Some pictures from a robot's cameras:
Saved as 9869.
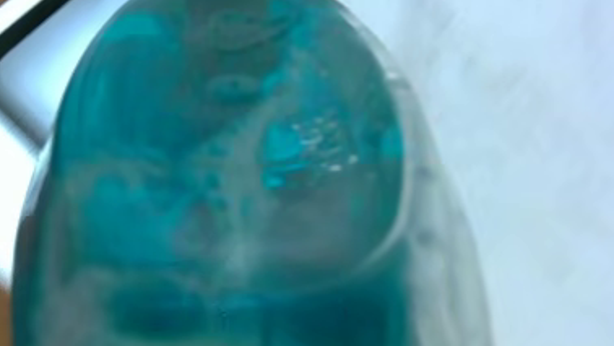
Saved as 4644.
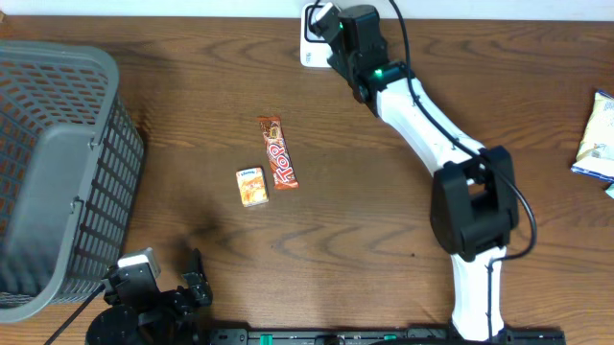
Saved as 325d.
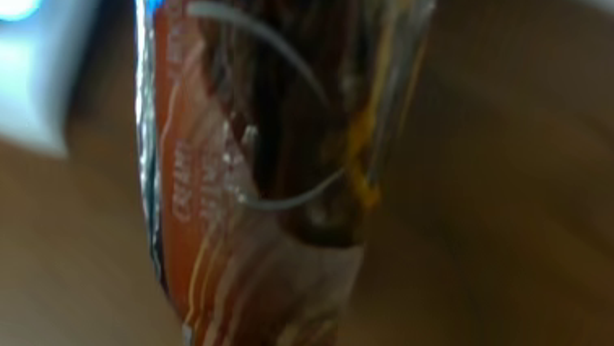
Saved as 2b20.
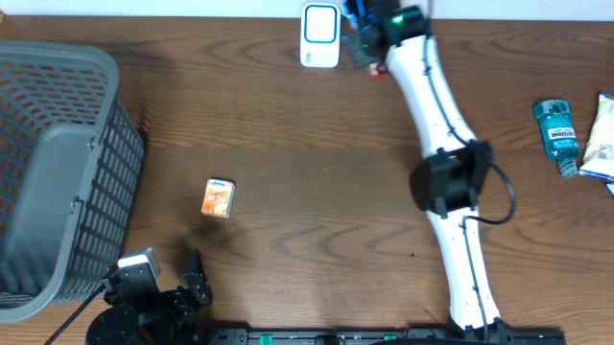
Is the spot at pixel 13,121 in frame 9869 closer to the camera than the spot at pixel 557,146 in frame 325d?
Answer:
Yes.
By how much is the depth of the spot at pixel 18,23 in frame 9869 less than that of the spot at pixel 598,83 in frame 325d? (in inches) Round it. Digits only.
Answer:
4
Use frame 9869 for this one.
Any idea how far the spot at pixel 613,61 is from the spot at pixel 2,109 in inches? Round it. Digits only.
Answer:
8
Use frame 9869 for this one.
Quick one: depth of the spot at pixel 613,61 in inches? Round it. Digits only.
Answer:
7
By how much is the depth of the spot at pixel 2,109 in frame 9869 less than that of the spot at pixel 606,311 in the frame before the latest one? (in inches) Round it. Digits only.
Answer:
4
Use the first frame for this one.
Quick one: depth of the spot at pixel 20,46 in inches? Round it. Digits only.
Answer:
6
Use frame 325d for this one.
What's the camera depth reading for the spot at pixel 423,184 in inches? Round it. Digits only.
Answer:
9
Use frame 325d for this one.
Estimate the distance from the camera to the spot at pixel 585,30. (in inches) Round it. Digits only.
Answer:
10
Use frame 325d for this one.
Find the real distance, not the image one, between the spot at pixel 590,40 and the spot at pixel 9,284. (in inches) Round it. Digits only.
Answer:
11
